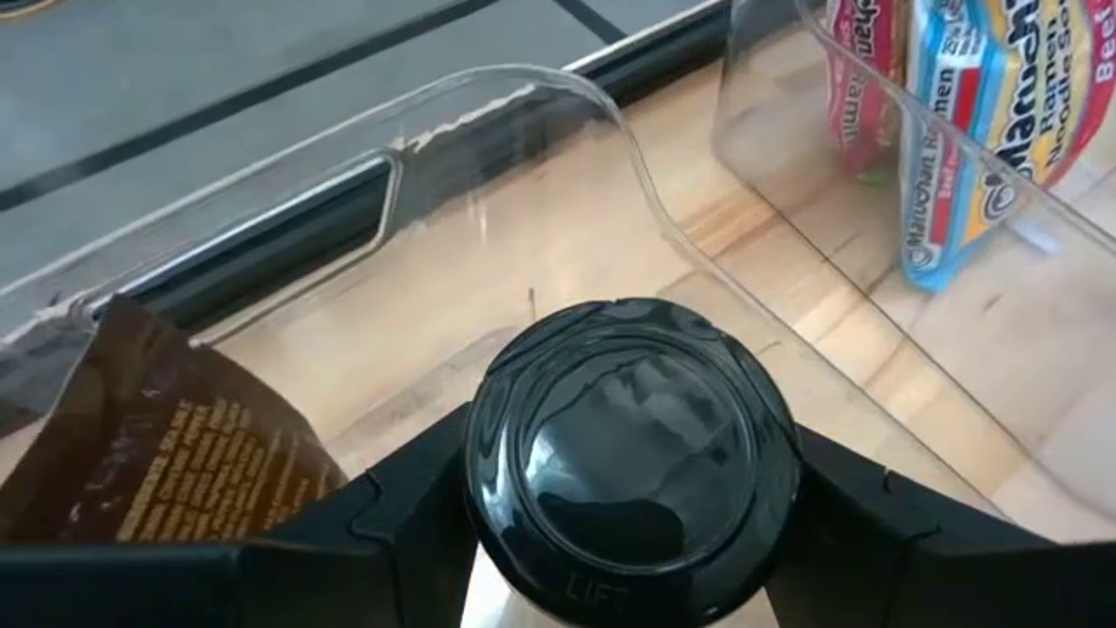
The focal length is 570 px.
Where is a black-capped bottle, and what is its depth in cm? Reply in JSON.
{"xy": [632, 443], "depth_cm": 7.4}
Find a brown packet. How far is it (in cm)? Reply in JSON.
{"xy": [149, 443], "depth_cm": 8.5}
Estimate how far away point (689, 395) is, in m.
0.077
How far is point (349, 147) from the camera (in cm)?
25.0
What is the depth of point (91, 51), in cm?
177.7
